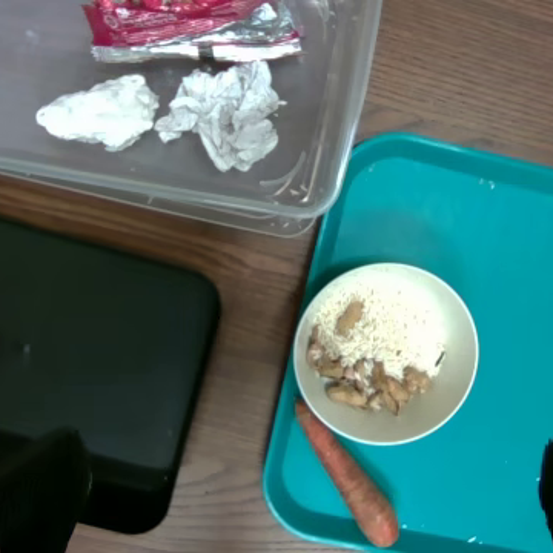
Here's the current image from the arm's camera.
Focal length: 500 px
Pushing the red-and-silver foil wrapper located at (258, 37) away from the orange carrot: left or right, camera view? left
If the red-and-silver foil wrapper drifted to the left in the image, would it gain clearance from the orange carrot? yes
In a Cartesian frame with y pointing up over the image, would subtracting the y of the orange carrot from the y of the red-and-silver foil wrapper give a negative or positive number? positive
